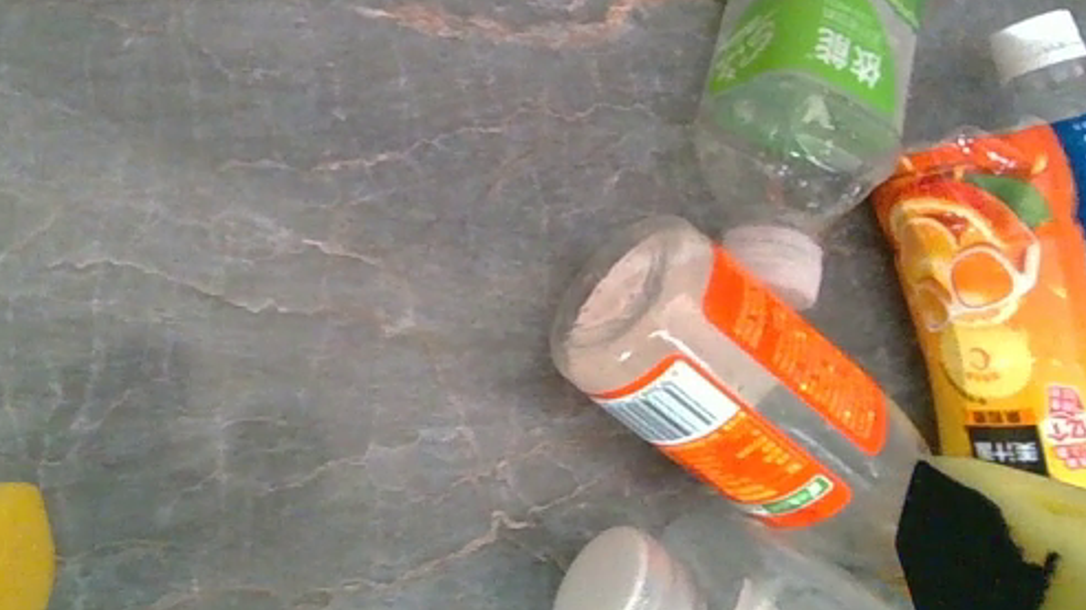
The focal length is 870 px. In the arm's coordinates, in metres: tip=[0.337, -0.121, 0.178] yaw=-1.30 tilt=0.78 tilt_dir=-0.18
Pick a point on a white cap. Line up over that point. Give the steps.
White cap: pixel (1040, 40)
Spot straight below the gripper: (247, 439)
Offset right in the image ≈ 0.294 m
Offset up in the image ≈ 0.144 m
Image right, in the arm's axes = (cos(yaw), sin(yaw)) = (cos(-1.30), sin(-1.30)) = (0.267, -0.964)
Image up, in the arm's axes = (-sin(yaw), cos(yaw)) = (0.964, 0.267)
Move = offset right × image right + offset up × image up = 0.294 × (0.267, -0.964) + 0.144 × (0.964, 0.267) = (0.217, -0.245) m
New position = tip + move = (0.337, -0.121) + (0.217, -0.245) = (0.554, -0.366) m
Length of the move = √(0.217² + (-0.245)²) = 0.327 m
Already lined up (within 0.02 m)? 0.327 ≥ 0.02, so no
